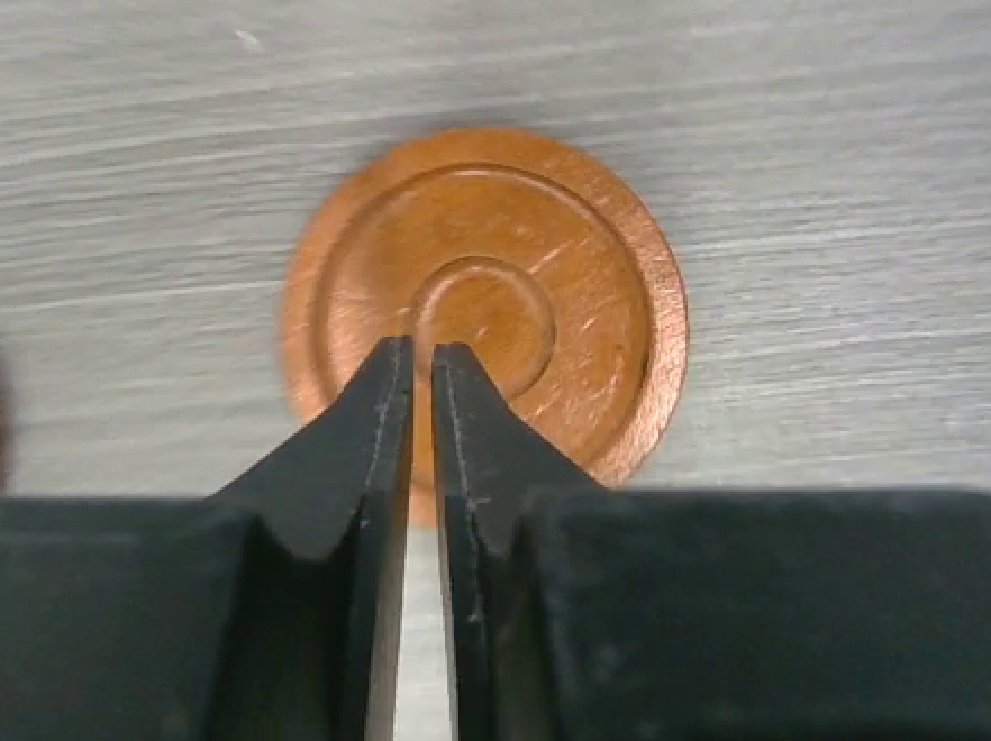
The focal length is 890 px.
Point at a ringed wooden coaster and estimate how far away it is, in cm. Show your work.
Position in the image: (493, 239)
Endpoints: (284, 360), (680, 275)
Size in the image = √((680 − 284)² + (360 − 275)²) = 405 px
Actual size ≈ 11.0 cm
Distance from the camera = focal length × actual size ÷ size in the image = 890 × 11.0 ÷ 405 = 24.2 cm
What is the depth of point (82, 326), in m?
0.25
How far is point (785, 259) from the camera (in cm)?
24.1
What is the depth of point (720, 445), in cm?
24.2
